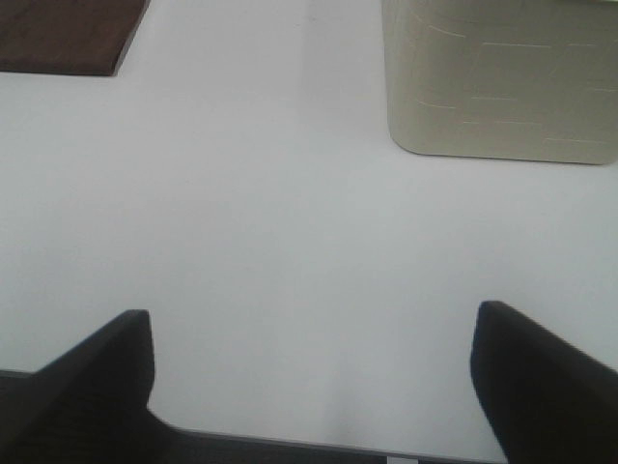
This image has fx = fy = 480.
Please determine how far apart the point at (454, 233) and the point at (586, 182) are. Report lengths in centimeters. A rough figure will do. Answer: 14 centimeters
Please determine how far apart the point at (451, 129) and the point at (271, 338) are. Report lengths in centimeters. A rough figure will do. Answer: 22 centimeters
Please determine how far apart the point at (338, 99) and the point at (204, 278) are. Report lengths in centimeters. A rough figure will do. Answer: 23 centimeters
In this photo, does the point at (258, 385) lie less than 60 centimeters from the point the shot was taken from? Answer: yes
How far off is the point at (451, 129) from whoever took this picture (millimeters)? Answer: 403 millimeters
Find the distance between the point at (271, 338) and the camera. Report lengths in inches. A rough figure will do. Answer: 14 inches
